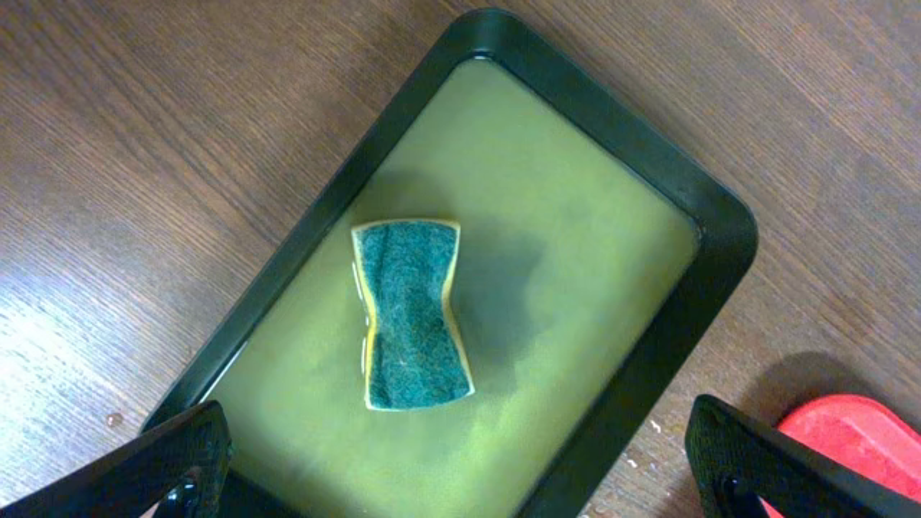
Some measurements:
How far do I shift left or right to line up with the blue-green sponge at pixel (x=418, y=369)? Answer: 0.020 metres left.
How far should the end effector advance along its axis to be level with the blue-green sponge at pixel (x=418, y=369)? Answer: About 0.106 metres.
